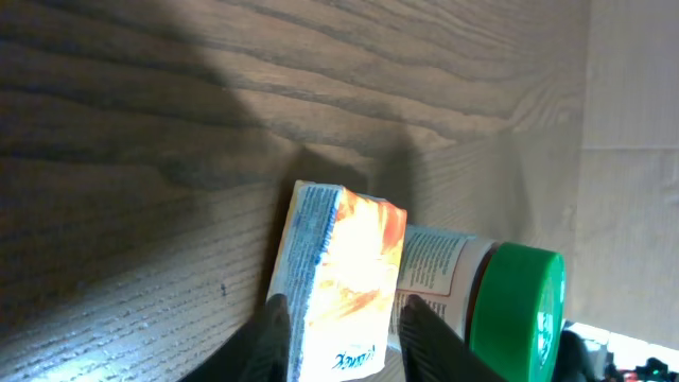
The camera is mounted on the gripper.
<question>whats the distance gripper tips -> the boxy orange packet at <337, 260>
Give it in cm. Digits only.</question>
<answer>2.5</answer>
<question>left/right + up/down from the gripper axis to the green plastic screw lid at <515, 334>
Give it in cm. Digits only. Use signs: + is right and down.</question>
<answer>(6.3, 2.9)</answer>
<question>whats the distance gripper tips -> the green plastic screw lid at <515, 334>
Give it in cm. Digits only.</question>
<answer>7.2</answer>
